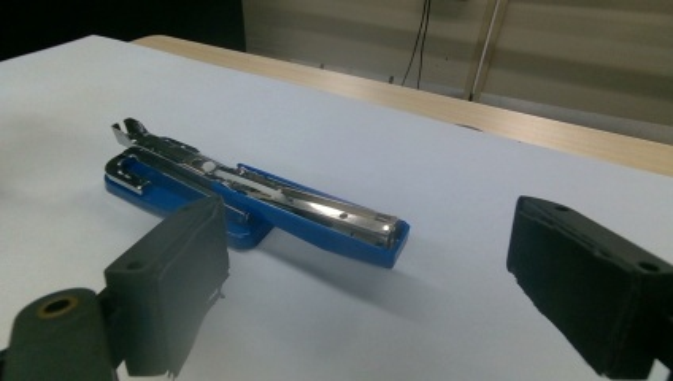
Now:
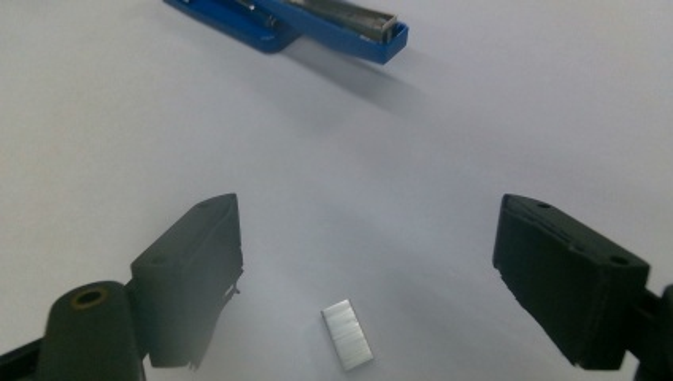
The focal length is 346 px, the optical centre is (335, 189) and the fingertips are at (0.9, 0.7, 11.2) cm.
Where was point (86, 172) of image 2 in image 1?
out of view
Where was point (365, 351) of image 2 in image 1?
out of view
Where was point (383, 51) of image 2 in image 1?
[388, 256]
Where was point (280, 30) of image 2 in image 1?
[255, 226]
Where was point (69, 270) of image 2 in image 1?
out of view
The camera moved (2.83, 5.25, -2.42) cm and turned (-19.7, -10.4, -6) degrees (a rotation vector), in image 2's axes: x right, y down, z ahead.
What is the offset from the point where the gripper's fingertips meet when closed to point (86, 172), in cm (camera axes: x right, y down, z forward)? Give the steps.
In image 1: out of view, so can't triangulate
Estimated depth ≈ 19.4 cm
Right of the camera = (x − centre x) × depth / focal length = (86 − 335) × 19.4 / 346 = -14.0 cm
Down from the camera = (y − centre y) × depth / focal length = (172 − 189) × 19.4 / 346 = -1.0 cm
From the fingertips = (right, down, depth) − fingertips = (-14.0, -1.0, 19.4) − (0.9, 0.7, 11.2) = (-14.9, -1.7, 8.2) cm
Between the fingers? no
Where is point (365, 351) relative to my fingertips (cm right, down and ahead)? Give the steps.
In image 1: out of view, so can't triangulate
Estimated depth ≈ 13.7 cm
Right of the camera = (x − centre x) × depth / focal length = (365 − 335) × 13.7 / 346 = 1.2 cm
Down from the camera = (y − centre y) × depth / focal length = (351 − 189) × 13.7 / 346 = 6.4 cm
From the fingertips = (right, down, depth) − fingertips = (1.2, 6.4, 13.7) − (0.9, 0.7, 11.2) = (0.3, 5.7, 2.5) cm
Between the fingers? no
